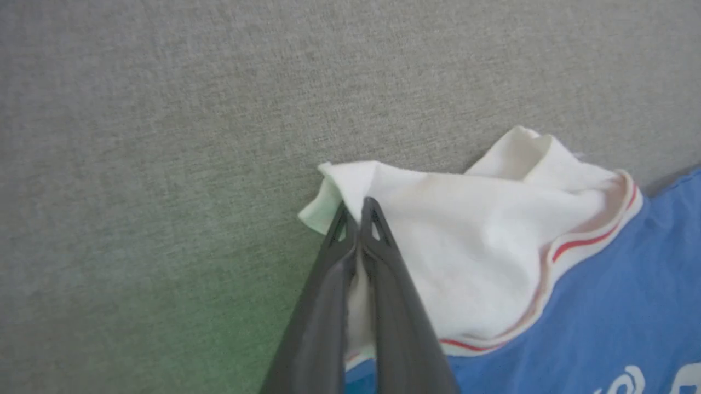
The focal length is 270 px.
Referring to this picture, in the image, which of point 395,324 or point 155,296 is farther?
point 155,296

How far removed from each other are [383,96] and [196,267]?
9.0cm

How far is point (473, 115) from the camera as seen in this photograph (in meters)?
0.11

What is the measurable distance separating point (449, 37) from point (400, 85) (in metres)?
0.03

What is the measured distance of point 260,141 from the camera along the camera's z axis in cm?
9.3

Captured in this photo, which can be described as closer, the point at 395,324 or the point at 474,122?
the point at 395,324

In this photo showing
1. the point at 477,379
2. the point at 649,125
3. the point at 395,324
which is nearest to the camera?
the point at 395,324

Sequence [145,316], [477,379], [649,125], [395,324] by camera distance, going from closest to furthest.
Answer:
[395,324] → [145,316] → [477,379] → [649,125]

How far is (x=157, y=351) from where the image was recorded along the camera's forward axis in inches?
3.34

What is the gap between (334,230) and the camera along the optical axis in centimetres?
8.6

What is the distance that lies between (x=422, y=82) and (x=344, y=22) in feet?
0.12

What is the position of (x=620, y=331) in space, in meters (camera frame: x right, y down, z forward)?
(0.139, 0.074, 0.129)

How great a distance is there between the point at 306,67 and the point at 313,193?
1.83 inches

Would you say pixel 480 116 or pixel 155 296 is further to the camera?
pixel 480 116

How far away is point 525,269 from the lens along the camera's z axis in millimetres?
104

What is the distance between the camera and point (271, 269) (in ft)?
0.30

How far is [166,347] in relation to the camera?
85 mm

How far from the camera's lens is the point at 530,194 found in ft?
0.35

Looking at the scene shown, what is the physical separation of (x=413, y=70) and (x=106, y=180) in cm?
11.5

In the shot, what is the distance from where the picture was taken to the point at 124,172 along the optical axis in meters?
0.09

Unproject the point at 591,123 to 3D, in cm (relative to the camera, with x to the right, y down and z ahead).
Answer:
(11.1, -3.0, 11.9)

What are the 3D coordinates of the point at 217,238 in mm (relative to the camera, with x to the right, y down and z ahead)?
(-45, 17, 89)
